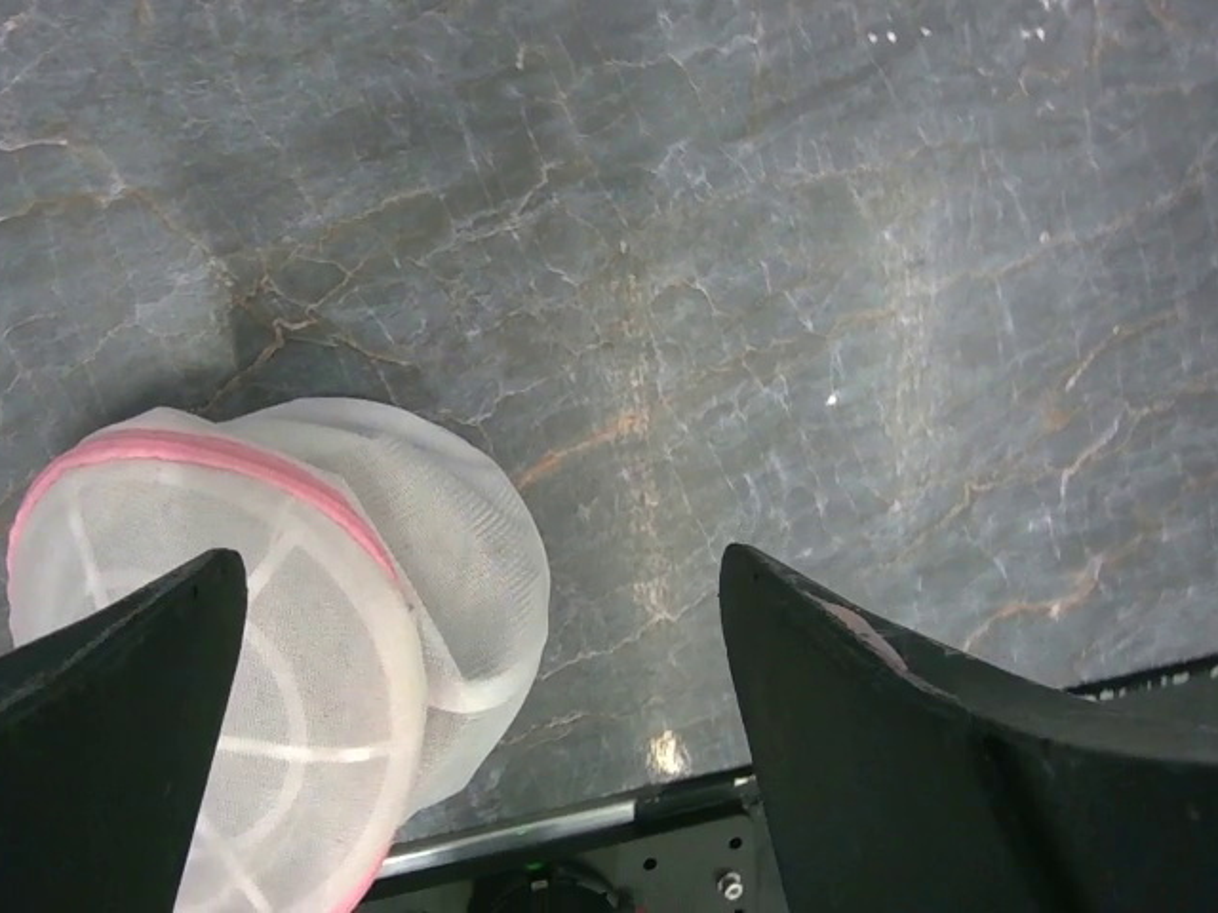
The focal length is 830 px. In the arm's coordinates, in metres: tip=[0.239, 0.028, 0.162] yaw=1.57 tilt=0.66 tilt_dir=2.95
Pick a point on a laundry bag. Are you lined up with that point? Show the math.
Laundry bag: pixel (372, 518)
Spot straight below the gripper: (419, 412)
Gap right in the image: about -0.018 m
Gap up in the image: about -0.021 m
Image right, in the arm's axes = (cos(yaw), sin(yaw)) = (cos(1.57), sin(1.57)) = (0.001, 1.000)
Image up, in the arm's axes = (-sin(yaw), cos(yaw)) = (-1.000, 0.001)
Move = gap right * image right + gap up * image up = -0.018 * (0.001, 1.000) + (-0.021) * (-1.000, 0.001) = (0.021, -0.018) m
New position = tip + move = (0.239, 0.028) + (0.021, -0.018) = (0.260, 0.010) m
Distance to move = sqrt(0.021^2 + (-0.018)^2) = 0.028 m
Lined up (within 0.02 m)? 0.028 >= 0.02, so no
